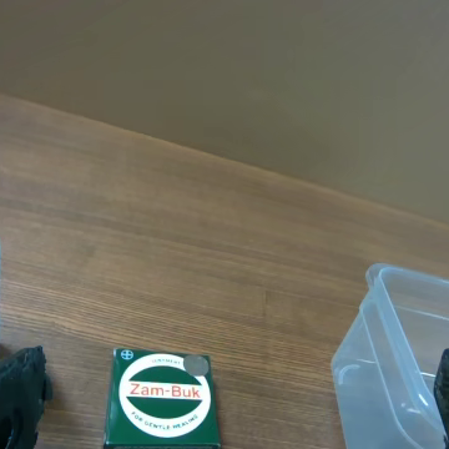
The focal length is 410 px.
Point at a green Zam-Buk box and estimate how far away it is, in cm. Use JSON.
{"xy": [161, 400], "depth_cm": 23.8}
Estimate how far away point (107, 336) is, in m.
0.294
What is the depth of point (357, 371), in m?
0.289
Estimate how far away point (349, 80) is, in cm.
55.2
